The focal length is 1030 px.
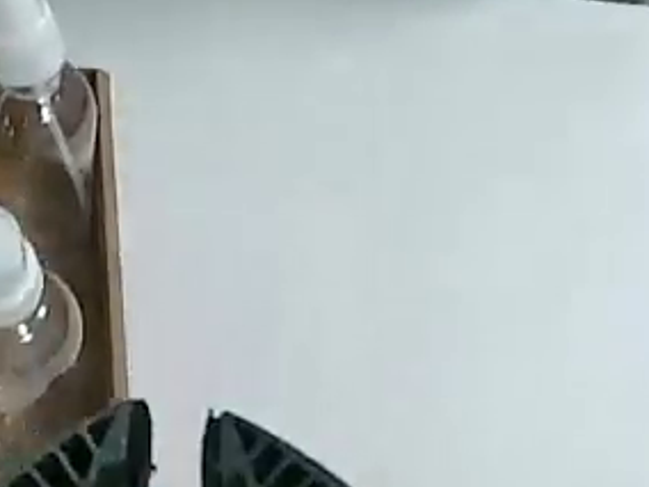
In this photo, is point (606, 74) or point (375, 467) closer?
point (375, 467)

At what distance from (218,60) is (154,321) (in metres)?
0.15

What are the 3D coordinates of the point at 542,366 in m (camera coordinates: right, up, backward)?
(0.088, -0.050, -0.426)

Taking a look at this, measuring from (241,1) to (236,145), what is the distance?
0.294ft

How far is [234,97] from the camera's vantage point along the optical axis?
48.2 centimetres

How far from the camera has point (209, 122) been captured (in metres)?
0.47

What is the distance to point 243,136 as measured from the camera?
470mm

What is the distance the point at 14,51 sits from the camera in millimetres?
289

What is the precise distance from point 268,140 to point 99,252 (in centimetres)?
11.9

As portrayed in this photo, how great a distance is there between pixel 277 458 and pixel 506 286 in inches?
13.03

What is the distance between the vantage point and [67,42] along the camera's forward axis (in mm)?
480

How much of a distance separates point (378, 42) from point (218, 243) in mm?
148

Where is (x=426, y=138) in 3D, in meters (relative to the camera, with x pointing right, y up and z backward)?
(0.046, 0.048, -0.488)

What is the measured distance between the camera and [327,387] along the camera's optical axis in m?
0.40

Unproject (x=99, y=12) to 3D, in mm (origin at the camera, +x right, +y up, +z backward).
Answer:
(-107, 109, -492)

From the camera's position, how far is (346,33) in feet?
1.70

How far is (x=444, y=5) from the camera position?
1.766 ft

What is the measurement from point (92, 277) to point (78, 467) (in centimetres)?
28.0

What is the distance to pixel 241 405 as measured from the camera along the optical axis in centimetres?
39.0
